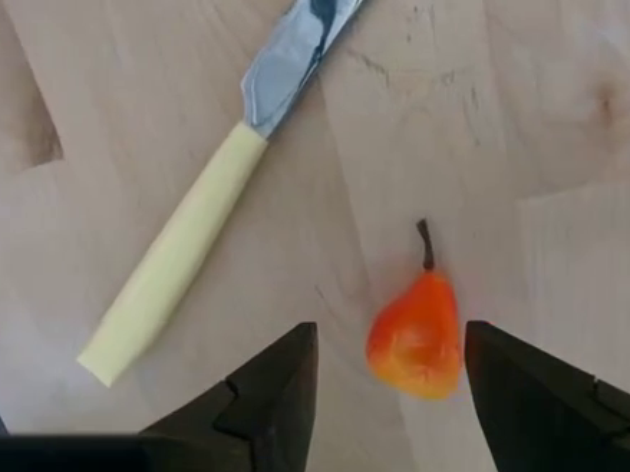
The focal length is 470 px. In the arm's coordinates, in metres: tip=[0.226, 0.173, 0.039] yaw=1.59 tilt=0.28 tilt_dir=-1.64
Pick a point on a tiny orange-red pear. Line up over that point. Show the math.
Tiny orange-red pear: pixel (418, 333)
Going straight down, the gripper lands at: (408, 293)
Error right in the picture ≈ 0.005 m
Error up in the picture ≈ -0.007 m
Picture right, in the arm's axes = (cos(yaw), sin(yaw)) = (cos(1.59), sin(1.59)) = (-0.019, 1.000)
Picture up, in the arm's axes = (-sin(yaw), cos(yaw)) = (-1.000, -0.019)
Move = error right × picture right + error up × picture up = 0.005 × (-0.019, 1.000) + (-0.007) × (-1.000, -0.019) = (0.007, 0.005) m
Goal = tip + move = (0.226, 0.173) + (0.007, 0.005) = (0.233, 0.178) m
Distance to move = √(0.007² + 0.005²) = 0.009 m
Lined up to begin with (within 0.02 m)? 0.009 < 0.02, so yes
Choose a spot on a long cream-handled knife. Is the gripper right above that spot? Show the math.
Long cream-handled knife: pixel (213, 194)
Going straight down, the gripper lands at: (408, 293)
Error right in the picture ≈ -0.061 m
Error up in the picture ≈ 0.026 m
Picture right, in the arm's axes = (cos(yaw), sin(yaw)) = (cos(1.59), sin(1.59)) = (-0.019, 1.000)
Picture up, in the arm's axes = (-sin(yaw), cos(yaw)) = (-1.000, -0.019)
Move = error right × picture right + error up × picture up = -0.061 × (-0.019, 1.000) + 0.026 × (-1.000, -0.019) = (-0.025, -0.061) m
Goal = tip + move = (0.226, 0.173) + (-0.025, -0.061) = (0.201, 0.112) m
Distance to move = √((-0.025)² + (-0.061)²) = 0.066 m
Lined up (within 0.02 m)? 0.066 ≥ 0.02, so no
